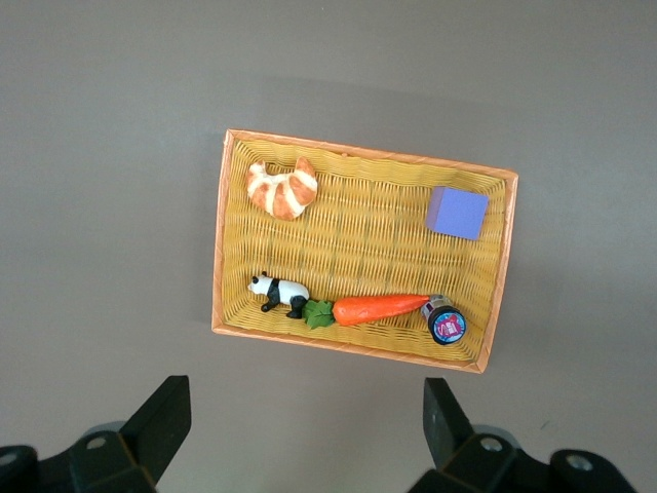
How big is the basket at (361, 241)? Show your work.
Physical size ≈ 39.5 cm
Edge pixels: (217, 229), (505, 272)
Size in pixels = √((505 - 217)² + (272 - 229)²) = 291 px
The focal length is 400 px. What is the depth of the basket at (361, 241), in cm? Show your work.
Depth = focal length · physical size / size in pixels = 400 · 39.5 / 291 = 54.3 cm
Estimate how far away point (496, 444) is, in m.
0.103
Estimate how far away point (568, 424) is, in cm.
63.2
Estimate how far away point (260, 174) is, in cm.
55.5
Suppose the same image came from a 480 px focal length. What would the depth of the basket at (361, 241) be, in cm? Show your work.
Depth = focal length · physical size / size in pixels = 480 · 39.5 / 291 = 65.2 cm
